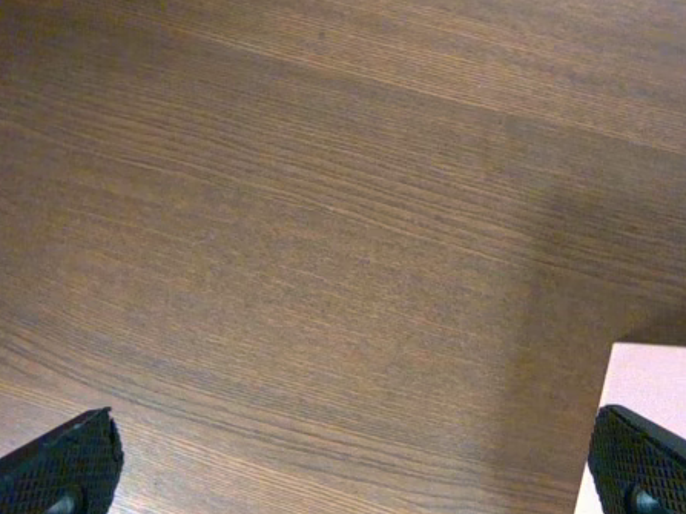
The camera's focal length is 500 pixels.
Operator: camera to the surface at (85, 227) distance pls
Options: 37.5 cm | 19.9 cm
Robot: 37.5 cm
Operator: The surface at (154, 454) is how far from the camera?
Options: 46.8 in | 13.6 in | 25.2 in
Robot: 13.6 in
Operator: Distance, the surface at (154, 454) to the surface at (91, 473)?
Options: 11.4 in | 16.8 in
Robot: 11.4 in
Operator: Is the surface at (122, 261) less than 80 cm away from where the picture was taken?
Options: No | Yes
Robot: Yes
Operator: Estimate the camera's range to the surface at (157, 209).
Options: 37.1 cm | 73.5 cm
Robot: 37.1 cm
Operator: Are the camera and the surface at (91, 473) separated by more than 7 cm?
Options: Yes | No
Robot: Yes
